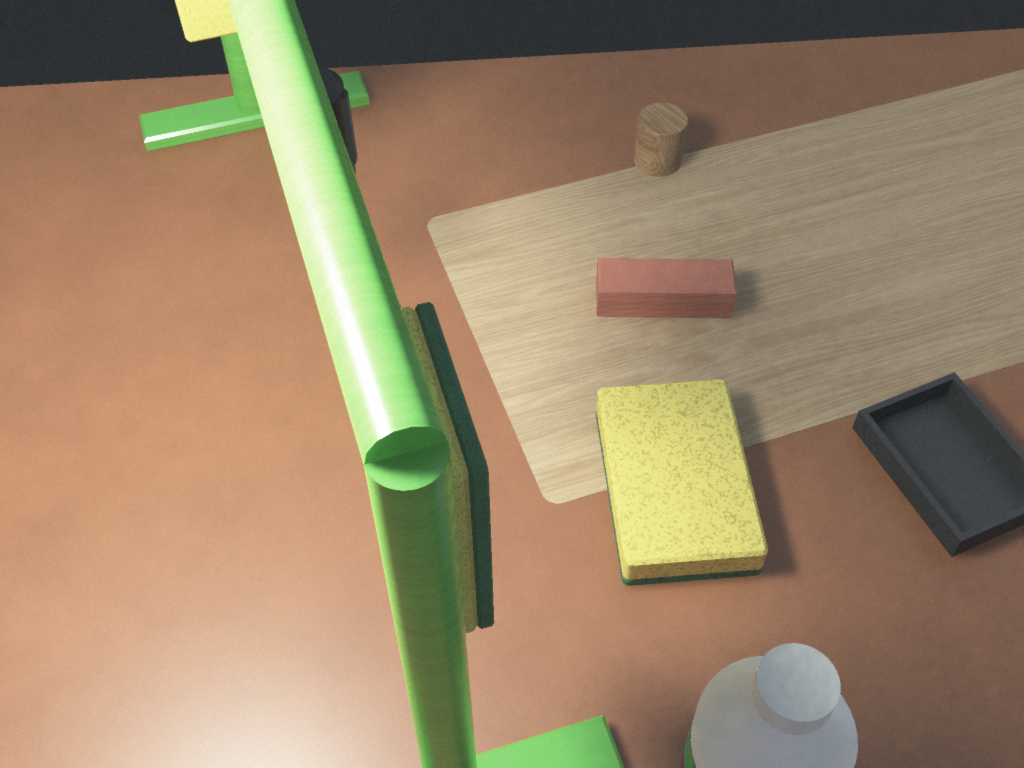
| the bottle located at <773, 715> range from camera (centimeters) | 42.6 |
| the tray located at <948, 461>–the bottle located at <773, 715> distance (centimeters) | 29.7 |
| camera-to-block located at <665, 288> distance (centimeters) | 71.9 |
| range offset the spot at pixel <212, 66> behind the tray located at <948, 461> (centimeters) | 138.9 |
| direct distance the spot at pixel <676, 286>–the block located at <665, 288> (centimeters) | 0.7 |
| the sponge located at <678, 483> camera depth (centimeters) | 63.6 |
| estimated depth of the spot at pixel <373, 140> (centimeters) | 84.1 |
